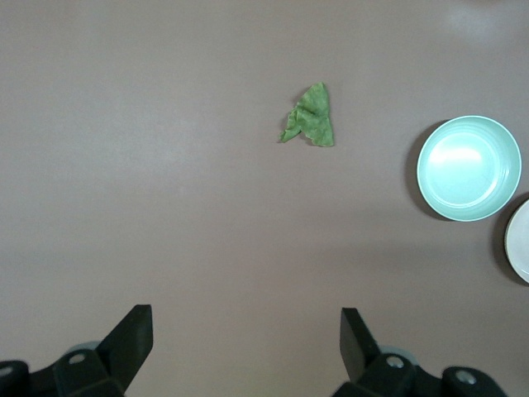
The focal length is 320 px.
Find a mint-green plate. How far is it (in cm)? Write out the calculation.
Pixel: (469, 165)
Edges: (469, 116), (469, 220)
Size in pixels = 220 − 116 = 104 px
Real size ≈ 19.7 cm
Distance = focal length × real size ÷ size in pixels = 320 × 19.7 ÷ 104 = 60.6 cm
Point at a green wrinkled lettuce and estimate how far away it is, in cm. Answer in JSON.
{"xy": [309, 116], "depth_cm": 59.1}
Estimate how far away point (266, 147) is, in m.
0.616
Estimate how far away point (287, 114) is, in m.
0.611
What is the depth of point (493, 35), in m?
0.601
